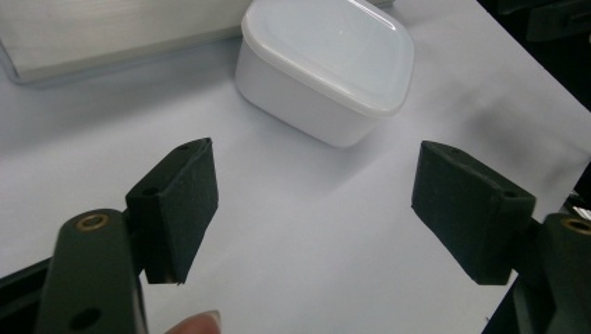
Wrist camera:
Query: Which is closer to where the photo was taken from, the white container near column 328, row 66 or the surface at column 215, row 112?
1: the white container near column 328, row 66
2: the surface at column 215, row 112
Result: 1
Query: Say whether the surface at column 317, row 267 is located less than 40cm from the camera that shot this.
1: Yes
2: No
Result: 1
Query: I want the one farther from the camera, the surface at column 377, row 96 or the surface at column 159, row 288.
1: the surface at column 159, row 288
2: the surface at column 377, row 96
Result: 2
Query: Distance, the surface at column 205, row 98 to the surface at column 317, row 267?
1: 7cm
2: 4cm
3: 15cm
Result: 3
